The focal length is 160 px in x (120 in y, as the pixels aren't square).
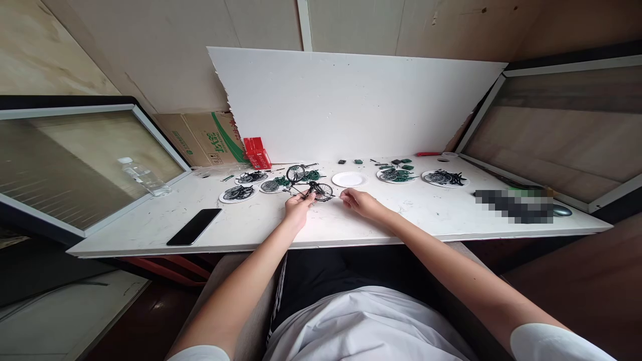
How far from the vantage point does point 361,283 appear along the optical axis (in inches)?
15.95

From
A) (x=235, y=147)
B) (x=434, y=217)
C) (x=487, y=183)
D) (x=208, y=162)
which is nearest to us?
(x=434, y=217)

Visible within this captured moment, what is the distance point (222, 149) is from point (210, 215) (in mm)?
492

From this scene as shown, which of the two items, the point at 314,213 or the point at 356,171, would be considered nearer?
the point at 314,213

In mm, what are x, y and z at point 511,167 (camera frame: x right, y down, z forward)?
(770, -72, 633)

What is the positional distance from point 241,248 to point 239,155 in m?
0.632

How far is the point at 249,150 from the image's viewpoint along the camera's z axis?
77.4cm

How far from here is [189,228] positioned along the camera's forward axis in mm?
490

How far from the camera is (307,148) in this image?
94.2 cm

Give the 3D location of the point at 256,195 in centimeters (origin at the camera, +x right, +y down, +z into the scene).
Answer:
(-25.1, 7.6, 62.1)

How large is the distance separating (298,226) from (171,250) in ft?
1.227

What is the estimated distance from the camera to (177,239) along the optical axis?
44.9cm

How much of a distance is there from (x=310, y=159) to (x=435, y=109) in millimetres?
1147

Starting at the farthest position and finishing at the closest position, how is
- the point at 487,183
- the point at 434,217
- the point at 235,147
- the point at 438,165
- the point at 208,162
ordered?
the point at 208,162 → the point at 235,147 → the point at 438,165 → the point at 487,183 → the point at 434,217

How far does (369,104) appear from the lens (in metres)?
1.079

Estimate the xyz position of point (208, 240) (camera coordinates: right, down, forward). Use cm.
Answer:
(-31.1, 21.9, 43.9)

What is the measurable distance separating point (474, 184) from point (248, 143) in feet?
3.186

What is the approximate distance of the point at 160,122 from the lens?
2.451 feet

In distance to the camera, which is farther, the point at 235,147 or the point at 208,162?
the point at 208,162

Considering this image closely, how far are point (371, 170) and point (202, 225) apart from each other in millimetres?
699

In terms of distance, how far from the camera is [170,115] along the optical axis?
720 mm

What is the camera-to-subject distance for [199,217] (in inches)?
21.07

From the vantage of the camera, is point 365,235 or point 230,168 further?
point 230,168
